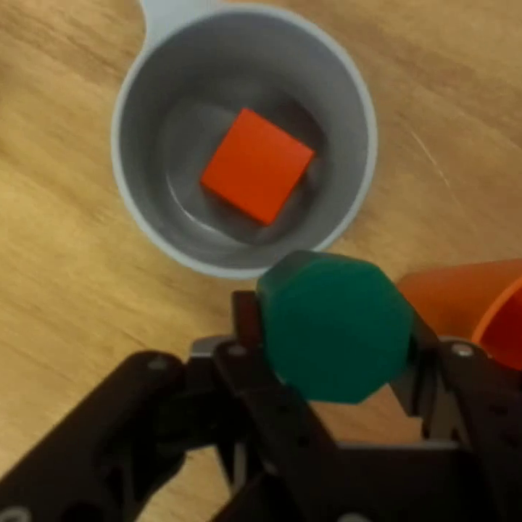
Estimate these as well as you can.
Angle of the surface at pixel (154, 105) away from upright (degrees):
8
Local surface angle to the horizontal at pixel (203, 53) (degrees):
81
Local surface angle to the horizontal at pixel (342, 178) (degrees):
84
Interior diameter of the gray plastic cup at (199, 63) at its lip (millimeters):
81
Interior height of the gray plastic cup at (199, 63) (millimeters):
57
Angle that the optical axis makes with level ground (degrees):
83
